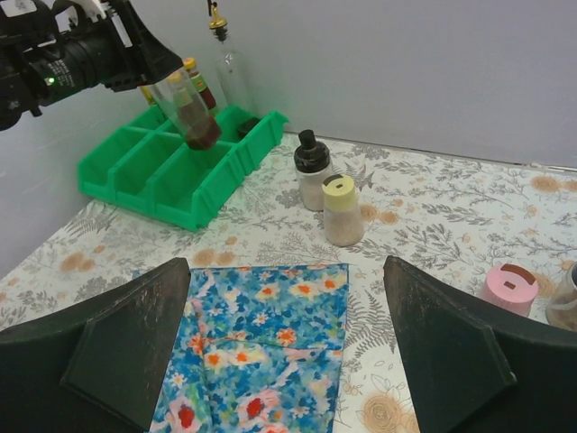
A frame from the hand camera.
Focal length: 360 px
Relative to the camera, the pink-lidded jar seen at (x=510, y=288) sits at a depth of 14 inches.
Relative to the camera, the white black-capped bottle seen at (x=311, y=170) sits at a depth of 22 inches.
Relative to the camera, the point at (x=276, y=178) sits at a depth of 28 inches.
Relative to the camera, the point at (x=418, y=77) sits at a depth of 24 inches.
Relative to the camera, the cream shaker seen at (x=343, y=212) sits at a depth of 20 inches.
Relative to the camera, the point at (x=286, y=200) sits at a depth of 26 inches.
